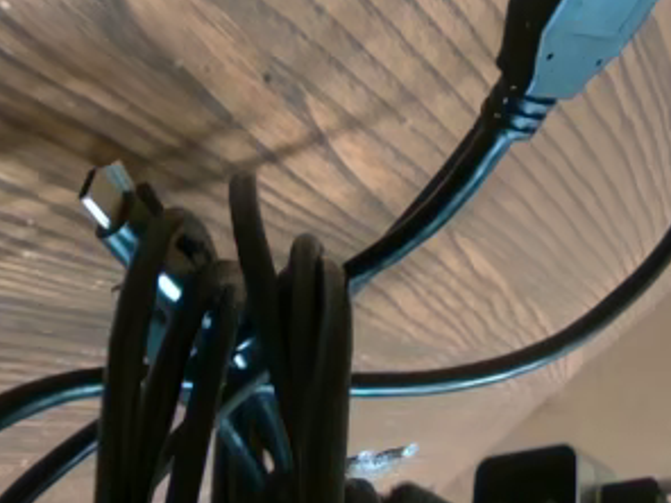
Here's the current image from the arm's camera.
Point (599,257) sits 48.6 cm from the camera.
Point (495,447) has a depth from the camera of 94.3 cm.
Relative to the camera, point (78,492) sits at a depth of 25.0 cm.
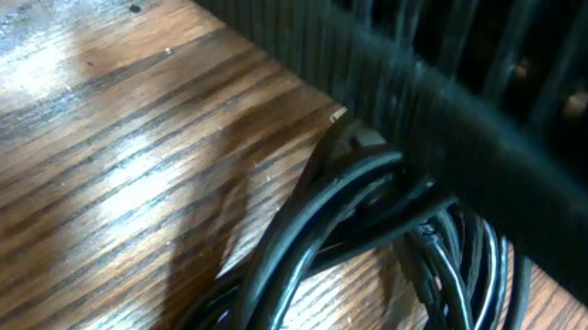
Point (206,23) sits 11.2 cm from the camera.
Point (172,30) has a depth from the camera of 10.8 cm.
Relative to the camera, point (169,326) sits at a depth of 11.2 cm.
